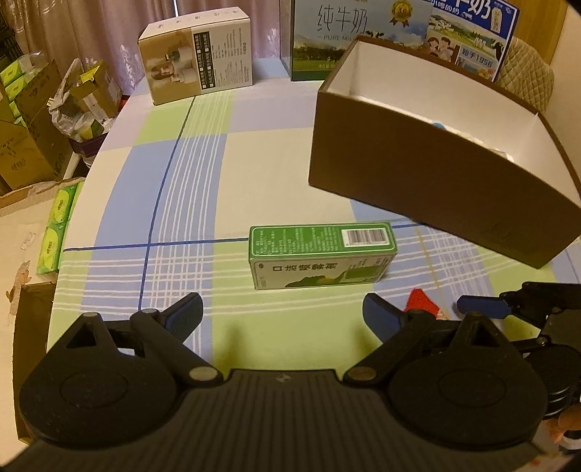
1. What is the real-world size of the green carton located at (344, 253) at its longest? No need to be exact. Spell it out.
eleven centimetres
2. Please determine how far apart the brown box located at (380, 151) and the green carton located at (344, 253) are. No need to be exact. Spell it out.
ten centimetres
